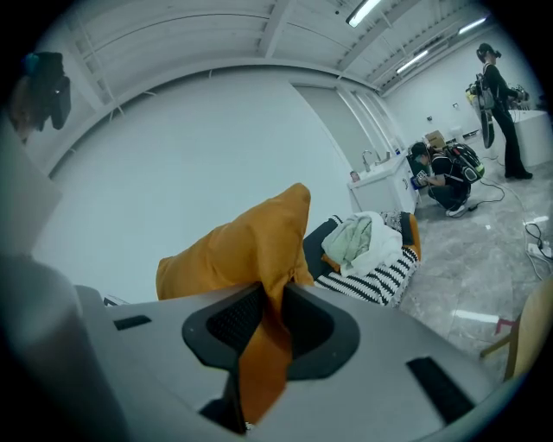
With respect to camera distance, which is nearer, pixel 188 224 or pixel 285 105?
pixel 188 224

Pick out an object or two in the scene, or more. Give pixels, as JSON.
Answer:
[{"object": "pillow", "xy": [246, 246]}]

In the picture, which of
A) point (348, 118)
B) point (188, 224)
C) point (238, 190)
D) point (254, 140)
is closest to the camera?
point (188, 224)

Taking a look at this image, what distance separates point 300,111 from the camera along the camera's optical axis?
4.121 ft

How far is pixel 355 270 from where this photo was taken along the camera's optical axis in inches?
27.78

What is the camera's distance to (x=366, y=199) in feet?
4.068

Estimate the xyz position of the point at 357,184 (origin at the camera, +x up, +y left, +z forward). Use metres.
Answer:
(0.376, -0.862, 1.250)

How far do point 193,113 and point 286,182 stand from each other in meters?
1.058

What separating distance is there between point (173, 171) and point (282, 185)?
859 mm

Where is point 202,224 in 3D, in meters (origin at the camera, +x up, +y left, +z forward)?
(-0.033, 0.507, 0.821)

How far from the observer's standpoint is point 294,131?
1178 mm

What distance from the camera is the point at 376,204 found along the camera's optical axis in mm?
1163

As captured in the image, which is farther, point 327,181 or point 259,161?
point 327,181

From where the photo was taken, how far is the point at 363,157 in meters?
1.428

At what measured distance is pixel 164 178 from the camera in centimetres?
75.1

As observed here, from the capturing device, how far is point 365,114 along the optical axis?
1.993 meters

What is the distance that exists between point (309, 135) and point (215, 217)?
4.059 feet

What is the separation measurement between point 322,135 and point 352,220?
1.057 m
